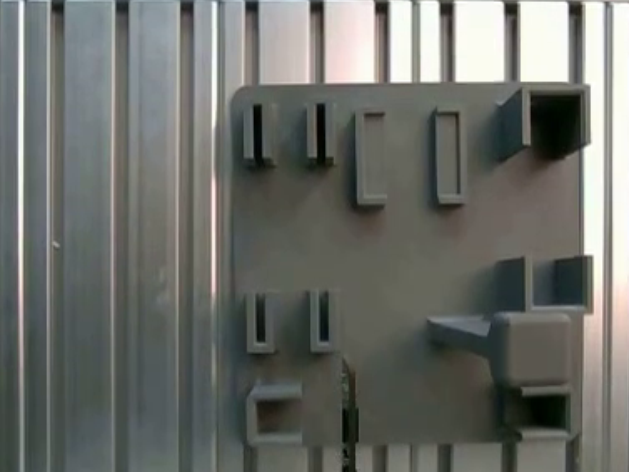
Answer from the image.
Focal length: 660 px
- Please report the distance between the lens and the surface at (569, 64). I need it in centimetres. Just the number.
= 41.6
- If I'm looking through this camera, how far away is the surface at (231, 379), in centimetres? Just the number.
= 39.3
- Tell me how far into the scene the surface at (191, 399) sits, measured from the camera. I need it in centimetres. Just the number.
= 39.1
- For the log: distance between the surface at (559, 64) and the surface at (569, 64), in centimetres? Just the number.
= 0.6
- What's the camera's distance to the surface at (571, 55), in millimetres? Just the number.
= 417
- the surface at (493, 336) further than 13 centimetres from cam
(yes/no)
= yes
